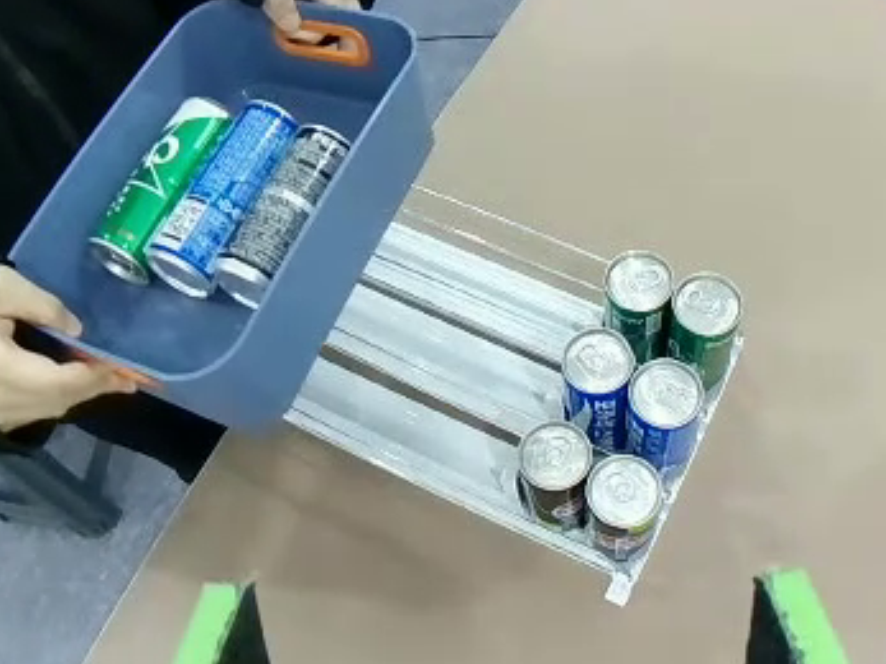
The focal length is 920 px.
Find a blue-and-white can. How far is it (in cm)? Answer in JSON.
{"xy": [185, 251], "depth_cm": 57.1}
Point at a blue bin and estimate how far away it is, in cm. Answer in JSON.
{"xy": [225, 371], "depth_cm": 51.3}
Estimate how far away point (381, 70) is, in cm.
64.4
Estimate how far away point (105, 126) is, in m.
0.593
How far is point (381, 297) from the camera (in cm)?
83.6
